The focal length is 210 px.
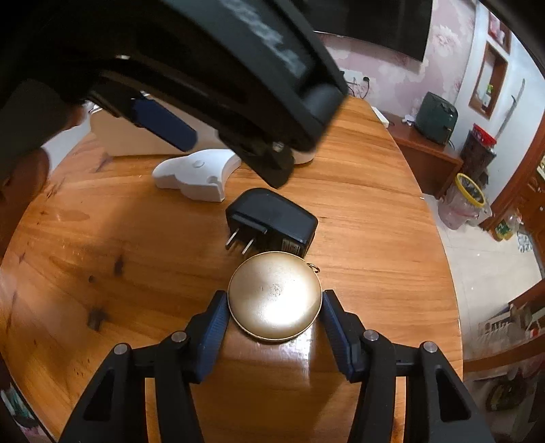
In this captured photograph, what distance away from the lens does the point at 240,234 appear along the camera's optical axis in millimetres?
139

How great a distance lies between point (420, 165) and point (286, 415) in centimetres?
134.1

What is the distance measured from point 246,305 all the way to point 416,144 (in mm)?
1204

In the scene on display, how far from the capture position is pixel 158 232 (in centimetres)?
15.4

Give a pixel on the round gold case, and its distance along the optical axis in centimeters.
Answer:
[274, 295], 10.9 centimeters

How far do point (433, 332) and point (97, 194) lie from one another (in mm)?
362

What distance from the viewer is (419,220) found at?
170 millimetres

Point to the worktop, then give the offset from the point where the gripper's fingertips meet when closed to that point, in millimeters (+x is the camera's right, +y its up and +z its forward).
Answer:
[358,191], offset (77, 84, 57)

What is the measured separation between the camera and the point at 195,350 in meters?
0.068

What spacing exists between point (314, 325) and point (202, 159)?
16.4 centimetres

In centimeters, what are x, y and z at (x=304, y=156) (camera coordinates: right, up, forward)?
(2.7, 7.9, 18.6)

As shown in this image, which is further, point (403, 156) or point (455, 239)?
point (455, 239)

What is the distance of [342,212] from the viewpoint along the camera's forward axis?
0.558 ft

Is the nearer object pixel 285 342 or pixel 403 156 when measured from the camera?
pixel 285 342

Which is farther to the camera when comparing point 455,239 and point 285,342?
point 455,239

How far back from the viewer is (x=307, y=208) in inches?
6.74

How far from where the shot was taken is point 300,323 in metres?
0.104

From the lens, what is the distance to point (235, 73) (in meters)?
0.030

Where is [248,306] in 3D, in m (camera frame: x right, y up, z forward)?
(-0.014, -0.035, 0.107)
